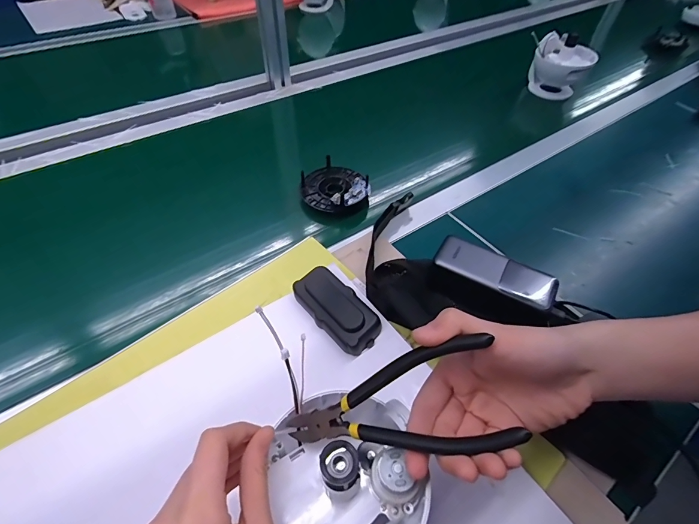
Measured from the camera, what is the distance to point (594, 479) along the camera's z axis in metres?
0.311

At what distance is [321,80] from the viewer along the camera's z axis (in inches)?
30.48

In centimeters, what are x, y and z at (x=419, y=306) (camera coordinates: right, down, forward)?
(7.8, 4.9, 39.5)

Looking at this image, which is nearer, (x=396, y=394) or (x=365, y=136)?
(x=396, y=394)

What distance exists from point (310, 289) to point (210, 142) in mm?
674

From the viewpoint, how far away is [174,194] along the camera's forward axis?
909 mm

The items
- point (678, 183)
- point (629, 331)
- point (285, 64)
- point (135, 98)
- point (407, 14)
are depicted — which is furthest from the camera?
point (135, 98)

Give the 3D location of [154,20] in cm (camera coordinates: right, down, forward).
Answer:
(-54.8, -68.0, 100.4)

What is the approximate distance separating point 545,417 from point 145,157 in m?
0.943

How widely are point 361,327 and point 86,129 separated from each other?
2.044 ft

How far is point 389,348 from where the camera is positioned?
1.242 ft

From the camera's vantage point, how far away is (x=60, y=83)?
159.6cm

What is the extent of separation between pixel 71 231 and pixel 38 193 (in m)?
0.094

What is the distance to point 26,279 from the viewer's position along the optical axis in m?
0.743

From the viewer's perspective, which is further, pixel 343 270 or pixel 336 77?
pixel 336 77

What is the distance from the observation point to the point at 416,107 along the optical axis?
1.021 meters

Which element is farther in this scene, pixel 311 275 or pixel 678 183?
pixel 678 183

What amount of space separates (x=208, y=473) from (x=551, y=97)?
3.006ft

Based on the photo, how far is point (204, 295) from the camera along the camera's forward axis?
16.73 inches

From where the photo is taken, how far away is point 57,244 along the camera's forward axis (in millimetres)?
783

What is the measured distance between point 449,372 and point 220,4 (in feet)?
4.143

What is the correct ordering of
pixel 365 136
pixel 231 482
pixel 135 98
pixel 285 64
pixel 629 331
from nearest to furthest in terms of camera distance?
pixel 231 482 → pixel 629 331 → pixel 285 64 → pixel 365 136 → pixel 135 98

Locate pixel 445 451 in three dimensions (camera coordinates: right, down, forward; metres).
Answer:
(0.056, 0.111, 0.209)
